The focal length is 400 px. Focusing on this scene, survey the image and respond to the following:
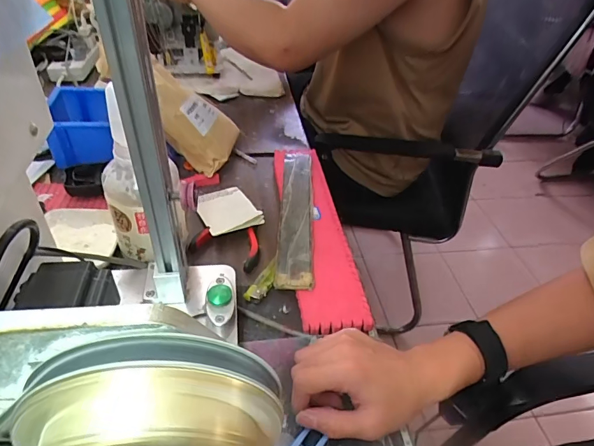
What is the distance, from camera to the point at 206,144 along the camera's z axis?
0.569 m

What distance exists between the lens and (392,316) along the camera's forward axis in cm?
141.5

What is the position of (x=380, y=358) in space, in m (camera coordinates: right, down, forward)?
(0.073, 0.119, 0.354)

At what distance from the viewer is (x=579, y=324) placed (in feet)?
1.242

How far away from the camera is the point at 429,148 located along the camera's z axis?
0.789 meters

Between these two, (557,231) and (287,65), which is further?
(557,231)

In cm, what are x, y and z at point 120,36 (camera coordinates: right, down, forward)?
(-10.7, -11.4, 24.5)

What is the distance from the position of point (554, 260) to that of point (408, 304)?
1.974ft

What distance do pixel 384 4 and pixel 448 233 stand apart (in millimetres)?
543

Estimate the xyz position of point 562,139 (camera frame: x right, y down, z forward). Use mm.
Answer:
(1313, -411, 1990)

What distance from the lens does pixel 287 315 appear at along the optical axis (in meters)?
0.430

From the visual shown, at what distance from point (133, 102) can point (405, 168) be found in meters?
0.700

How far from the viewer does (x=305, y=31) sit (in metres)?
0.665

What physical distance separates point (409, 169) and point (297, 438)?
2.229 ft

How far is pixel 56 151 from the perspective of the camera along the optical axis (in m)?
0.552

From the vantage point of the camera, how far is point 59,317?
170mm

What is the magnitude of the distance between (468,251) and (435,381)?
1.248 metres

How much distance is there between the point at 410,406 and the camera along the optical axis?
33.9 centimetres

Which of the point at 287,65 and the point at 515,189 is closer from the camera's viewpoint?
the point at 287,65

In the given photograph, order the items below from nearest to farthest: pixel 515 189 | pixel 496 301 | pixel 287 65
pixel 287 65, pixel 496 301, pixel 515 189

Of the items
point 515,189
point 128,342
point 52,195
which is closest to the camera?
point 128,342

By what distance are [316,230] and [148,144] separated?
0.867ft

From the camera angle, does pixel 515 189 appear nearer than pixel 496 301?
No
